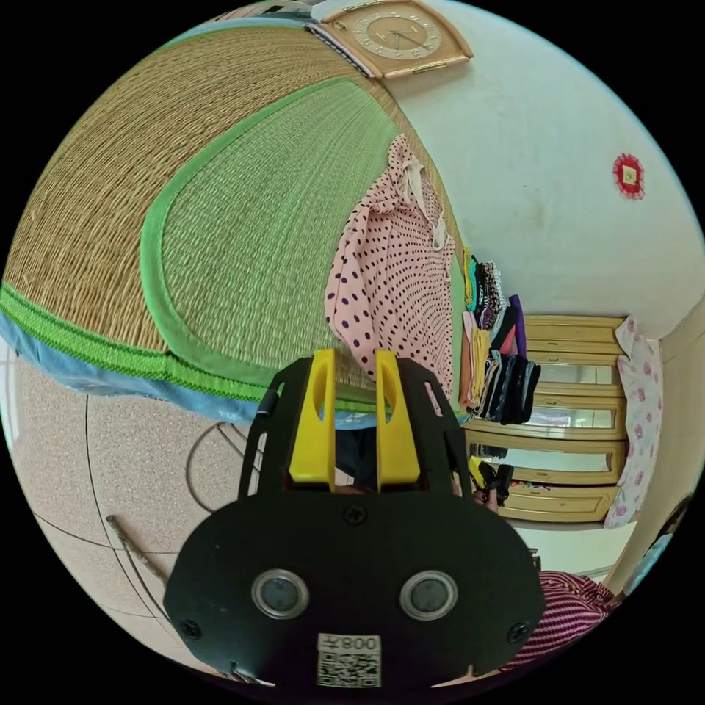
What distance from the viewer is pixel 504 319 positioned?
150.0 centimetres

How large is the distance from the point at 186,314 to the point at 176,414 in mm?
778

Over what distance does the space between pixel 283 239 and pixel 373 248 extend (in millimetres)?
176

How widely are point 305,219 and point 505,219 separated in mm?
1459

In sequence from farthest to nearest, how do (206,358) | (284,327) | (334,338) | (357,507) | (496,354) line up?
(496,354), (334,338), (284,327), (206,358), (357,507)

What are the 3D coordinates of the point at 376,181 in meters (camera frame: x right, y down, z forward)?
(0.043, -0.361, 0.326)

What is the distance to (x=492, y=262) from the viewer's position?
1.178m

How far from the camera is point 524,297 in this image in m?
1.595

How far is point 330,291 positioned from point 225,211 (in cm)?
15.0

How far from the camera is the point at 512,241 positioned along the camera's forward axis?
3.552ft

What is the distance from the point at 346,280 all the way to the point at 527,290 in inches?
84.50

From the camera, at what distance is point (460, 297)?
110.2cm

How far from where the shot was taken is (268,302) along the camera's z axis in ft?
0.615

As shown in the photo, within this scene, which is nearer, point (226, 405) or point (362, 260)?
point (226, 405)

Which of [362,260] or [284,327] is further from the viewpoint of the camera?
[362,260]

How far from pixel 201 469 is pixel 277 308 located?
0.927m

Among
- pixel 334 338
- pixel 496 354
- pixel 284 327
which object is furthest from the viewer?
pixel 496 354

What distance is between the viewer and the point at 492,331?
1398mm

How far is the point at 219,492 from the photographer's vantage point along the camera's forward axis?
2.376 ft

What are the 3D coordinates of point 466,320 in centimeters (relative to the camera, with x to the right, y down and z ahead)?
(66.3, -22.9, 111.4)

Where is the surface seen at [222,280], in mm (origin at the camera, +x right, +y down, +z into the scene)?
(-115, -68, 149)

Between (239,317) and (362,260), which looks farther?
(362,260)

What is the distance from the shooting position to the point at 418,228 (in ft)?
1.696
